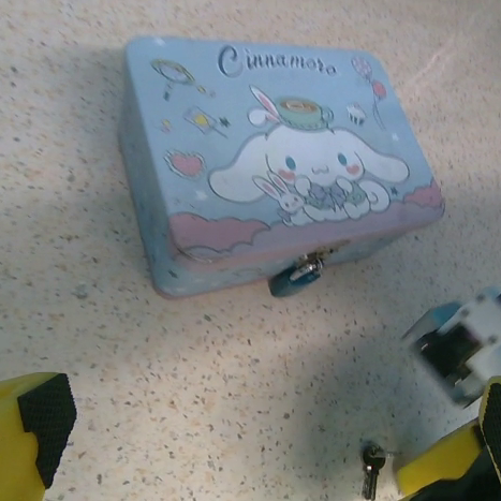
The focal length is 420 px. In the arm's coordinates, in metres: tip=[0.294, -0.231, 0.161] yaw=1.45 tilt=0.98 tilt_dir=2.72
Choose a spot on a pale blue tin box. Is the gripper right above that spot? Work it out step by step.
Pale blue tin box: at (274, 158)
Spot straight below the gripper: (158, 420)
Error right in the image ~ 0.032 m
Error up in the image ~ 0.126 m
Image right, in the arm's axes = (cos(yaw), sin(yaw)) = (cos(1.45), sin(1.45)) = (0.121, 0.993)
Image up, in the arm's axes = (-sin(yaw), cos(yaw)) = (-0.993, 0.121)
Move = error right * image right + error up * image up = 0.032 * (0.121, 0.993) + 0.126 * (-0.993, 0.121) = (-0.121, 0.047) m
Target = tip + move = (0.294, -0.231) + (-0.121, 0.047) = (0.173, -0.184) m
Length of the move = sqrt((-0.121)**2 + 0.047**2) = 0.130 m
Lined up (within 0.02 m)? 0.130 >= 0.02, so no
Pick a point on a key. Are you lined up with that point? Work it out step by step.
Key: at (373, 457)
Spot straight below the gripper: (158, 420)
Error right in the image ~ 0.132 m
Error up in the image ~ -0.018 m
Image right, in the arm's axes = (cos(yaw), sin(yaw)) = (cos(1.45), sin(1.45)) = (0.121, 0.993)
Image up, in the arm's axes = (-sin(yaw), cos(yaw)) = (-0.993, 0.121)
Move = error right * image right + error up * image up = 0.132 * (0.121, 0.993) + (-0.018) * (-0.993, 0.121) = (0.034, 0.129) m
Target = tip + move = (0.294, -0.231) + (0.034, 0.129) = (0.328, -0.102) m
Length of the move = sqrt(0.034**2 + 0.129**2) = 0.133 m
Lined up (within 0.02 m)? 0.133 >= 0.02, so no
